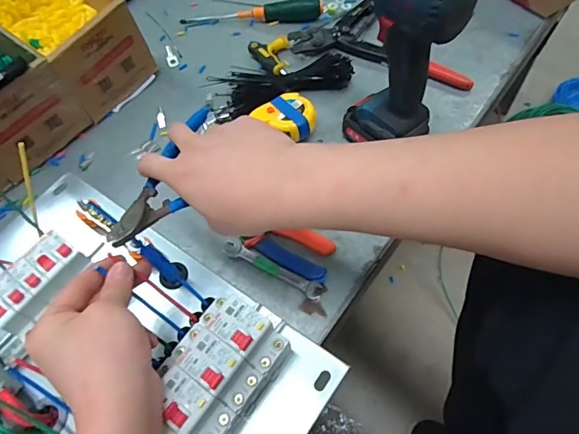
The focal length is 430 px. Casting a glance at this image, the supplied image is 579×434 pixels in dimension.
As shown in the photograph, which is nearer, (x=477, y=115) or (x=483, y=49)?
(x=477, y=115)

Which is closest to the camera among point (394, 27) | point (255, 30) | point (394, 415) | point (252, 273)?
point (394, 27)

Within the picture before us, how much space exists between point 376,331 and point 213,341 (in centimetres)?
56.8

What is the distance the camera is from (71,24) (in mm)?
650

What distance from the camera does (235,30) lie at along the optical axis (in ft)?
2.298

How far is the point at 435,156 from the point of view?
0.246 metres

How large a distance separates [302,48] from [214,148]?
15.30 inches

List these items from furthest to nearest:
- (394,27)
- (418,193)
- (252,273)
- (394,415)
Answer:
(394,415) → (252,273) → (394,27) → (418,193)

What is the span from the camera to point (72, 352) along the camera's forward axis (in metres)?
0.294

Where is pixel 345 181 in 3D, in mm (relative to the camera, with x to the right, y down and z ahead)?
(34, -22, 260)

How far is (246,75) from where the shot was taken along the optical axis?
0.589m

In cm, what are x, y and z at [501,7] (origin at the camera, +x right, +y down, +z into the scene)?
(33.4, -33.0, 67.5)

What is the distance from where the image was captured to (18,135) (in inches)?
21.18

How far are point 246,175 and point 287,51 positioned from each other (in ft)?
1.384

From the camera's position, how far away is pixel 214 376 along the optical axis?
0.333 meters

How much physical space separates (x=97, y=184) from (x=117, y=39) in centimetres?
19.8

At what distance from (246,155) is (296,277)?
19.1 cm

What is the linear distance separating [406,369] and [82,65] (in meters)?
0.738

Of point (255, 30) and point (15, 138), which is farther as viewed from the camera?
point (255, 30)

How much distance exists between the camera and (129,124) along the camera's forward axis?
613mm

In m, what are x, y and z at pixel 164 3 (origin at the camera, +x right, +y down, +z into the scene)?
(-0.221, -0.379, 0.761)

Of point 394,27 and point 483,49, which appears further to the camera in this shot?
point 483,49

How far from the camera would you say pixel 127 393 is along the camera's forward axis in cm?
28.0
